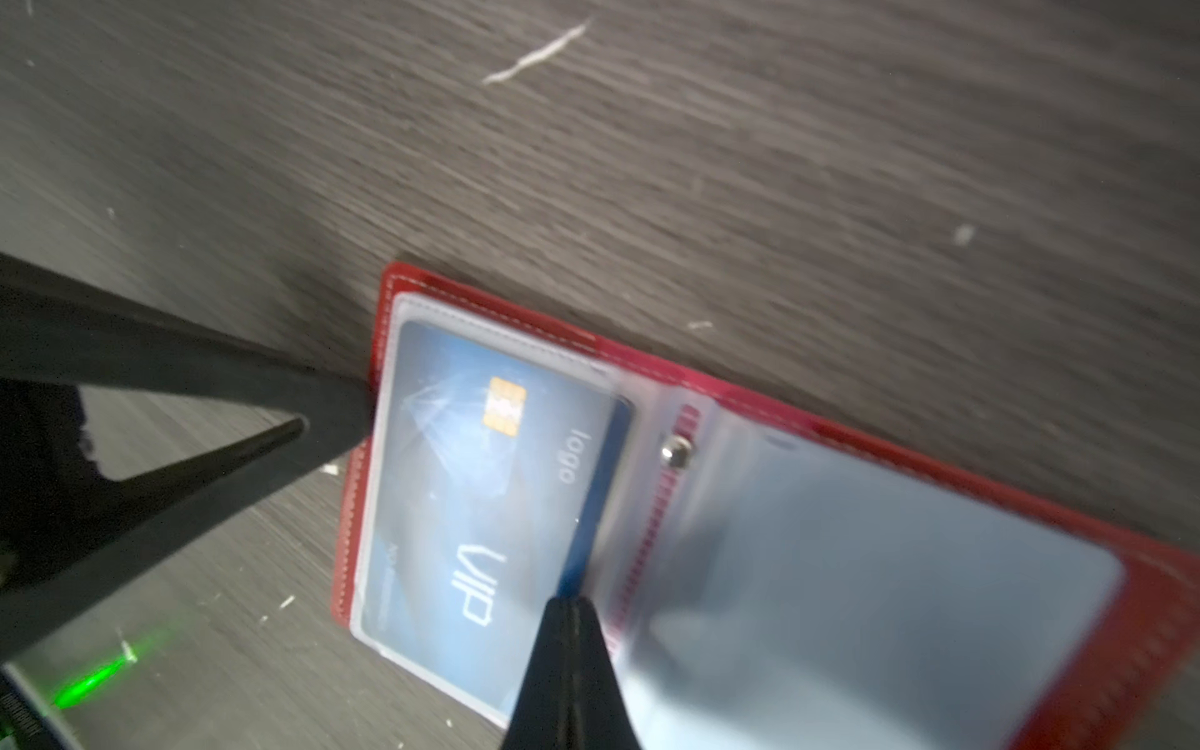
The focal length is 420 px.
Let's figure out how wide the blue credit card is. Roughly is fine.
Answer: 5 cm
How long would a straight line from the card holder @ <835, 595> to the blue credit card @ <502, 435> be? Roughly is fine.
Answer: 7 cm
